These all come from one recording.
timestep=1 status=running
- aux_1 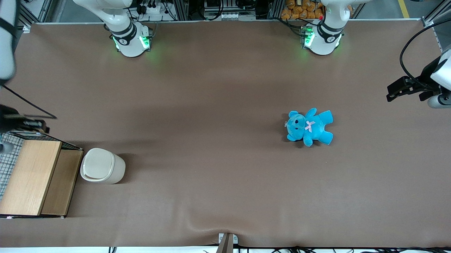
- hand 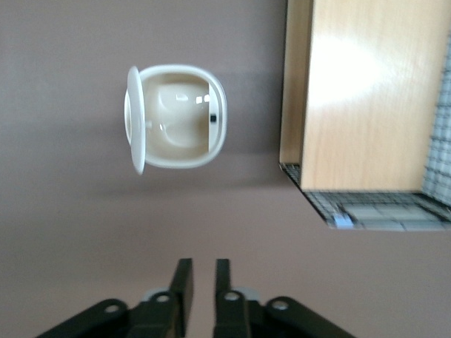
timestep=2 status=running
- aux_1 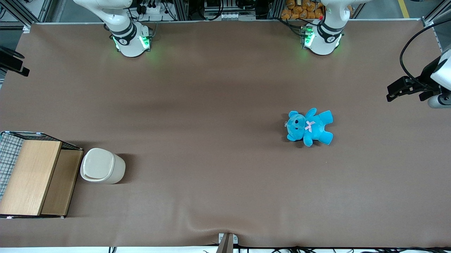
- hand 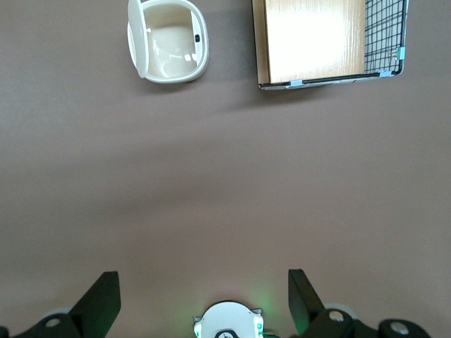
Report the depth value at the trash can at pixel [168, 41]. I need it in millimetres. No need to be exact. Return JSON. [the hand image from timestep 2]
{"estimate_mm": 590}
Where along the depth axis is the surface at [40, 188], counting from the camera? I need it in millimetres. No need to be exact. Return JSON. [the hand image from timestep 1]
{"estimate_mm": 530}
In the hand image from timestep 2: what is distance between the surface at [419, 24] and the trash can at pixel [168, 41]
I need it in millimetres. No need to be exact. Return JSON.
{"estimate_mm": 525}
